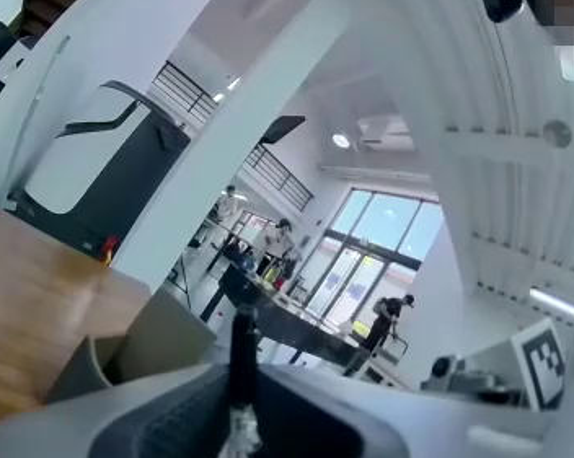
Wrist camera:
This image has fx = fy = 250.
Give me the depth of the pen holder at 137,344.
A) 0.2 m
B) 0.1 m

A

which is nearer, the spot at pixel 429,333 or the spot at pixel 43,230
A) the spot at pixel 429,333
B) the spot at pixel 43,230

B

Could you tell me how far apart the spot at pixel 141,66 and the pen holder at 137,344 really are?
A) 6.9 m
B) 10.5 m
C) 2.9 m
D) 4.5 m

C

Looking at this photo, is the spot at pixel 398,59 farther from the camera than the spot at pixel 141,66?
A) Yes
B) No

B

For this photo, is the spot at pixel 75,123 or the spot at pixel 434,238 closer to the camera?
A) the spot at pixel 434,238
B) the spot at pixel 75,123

B

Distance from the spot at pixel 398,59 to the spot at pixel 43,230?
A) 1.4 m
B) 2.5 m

B

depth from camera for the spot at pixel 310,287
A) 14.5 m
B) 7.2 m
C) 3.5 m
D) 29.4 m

B

